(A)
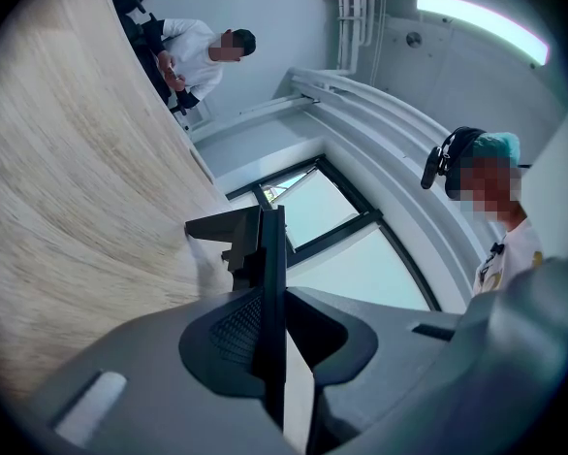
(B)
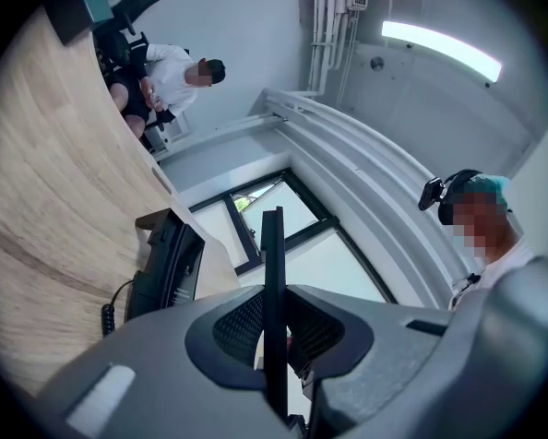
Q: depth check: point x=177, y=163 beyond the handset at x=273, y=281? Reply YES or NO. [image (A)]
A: YES
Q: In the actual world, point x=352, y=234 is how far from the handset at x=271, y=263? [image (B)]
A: 132.0 cm
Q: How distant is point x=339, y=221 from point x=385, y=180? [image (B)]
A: 57.5 cm
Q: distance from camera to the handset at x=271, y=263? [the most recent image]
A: 11.2 cm
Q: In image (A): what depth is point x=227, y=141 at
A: 153.2 cm
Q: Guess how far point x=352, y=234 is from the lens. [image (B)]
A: 119.9 cm
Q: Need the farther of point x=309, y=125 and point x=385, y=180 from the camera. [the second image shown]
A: Point x=309, y=125
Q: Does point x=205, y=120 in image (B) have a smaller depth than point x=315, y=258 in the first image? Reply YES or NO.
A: NO
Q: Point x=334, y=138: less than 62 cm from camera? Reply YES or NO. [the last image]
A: NO
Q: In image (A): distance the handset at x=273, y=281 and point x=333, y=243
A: 110.5 cm
